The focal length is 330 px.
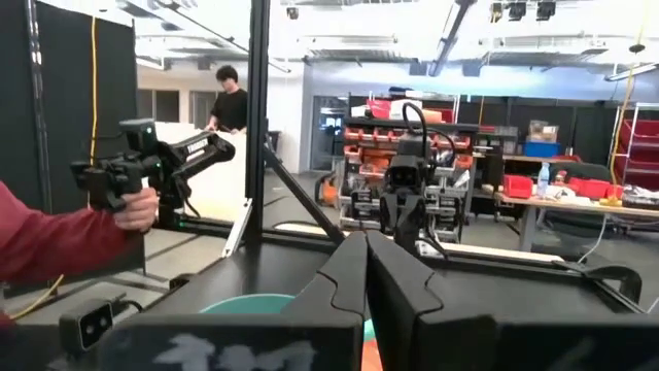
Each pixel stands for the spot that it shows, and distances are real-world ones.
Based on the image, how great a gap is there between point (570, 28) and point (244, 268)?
4.48 meters

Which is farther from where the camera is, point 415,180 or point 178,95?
point 178,95

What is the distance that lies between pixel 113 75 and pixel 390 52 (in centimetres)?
333.4

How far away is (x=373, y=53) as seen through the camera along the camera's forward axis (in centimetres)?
436.4

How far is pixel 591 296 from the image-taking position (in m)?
0.58

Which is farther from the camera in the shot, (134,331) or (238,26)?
(238,26)

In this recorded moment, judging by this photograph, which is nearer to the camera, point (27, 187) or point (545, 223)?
point (27, 187)

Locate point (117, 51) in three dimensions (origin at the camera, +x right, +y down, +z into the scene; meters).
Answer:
(-1.164, -0.738, 1.818)

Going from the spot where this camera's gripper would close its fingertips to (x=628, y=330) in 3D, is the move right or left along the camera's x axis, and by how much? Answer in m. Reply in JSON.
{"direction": "right", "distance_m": 0.020}

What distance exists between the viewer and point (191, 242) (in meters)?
2.77

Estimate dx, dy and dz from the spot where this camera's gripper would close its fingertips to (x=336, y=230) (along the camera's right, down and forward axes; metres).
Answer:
(0.002, 0.077, 0.612)

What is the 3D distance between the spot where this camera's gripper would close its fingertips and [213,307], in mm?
269

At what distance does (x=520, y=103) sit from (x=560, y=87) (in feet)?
1.97

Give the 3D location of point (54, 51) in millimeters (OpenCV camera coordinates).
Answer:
(-1316, -641, 1581)

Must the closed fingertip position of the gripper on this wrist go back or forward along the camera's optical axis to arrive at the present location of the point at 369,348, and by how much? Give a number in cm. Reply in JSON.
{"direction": "forward", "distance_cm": 26.1}

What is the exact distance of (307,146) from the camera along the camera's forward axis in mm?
4622

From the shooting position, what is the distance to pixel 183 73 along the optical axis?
434.7cm

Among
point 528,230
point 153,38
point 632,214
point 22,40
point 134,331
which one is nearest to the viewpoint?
point 134,331

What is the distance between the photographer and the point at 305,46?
14.364 feet

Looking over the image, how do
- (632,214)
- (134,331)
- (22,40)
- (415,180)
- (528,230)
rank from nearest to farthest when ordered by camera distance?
(134,331) → (415,180) → (22,40) → (632,214) → (528,230)

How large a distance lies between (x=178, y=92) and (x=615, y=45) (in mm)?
5165

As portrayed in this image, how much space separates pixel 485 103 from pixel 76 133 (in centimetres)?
357.6

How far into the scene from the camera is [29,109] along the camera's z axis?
1.53m

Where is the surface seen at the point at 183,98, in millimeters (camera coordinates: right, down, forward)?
(-1933, -1151, 4399)

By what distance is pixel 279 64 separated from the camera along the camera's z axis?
4.48m

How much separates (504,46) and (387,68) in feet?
4.51

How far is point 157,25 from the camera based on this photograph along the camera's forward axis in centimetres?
416.7
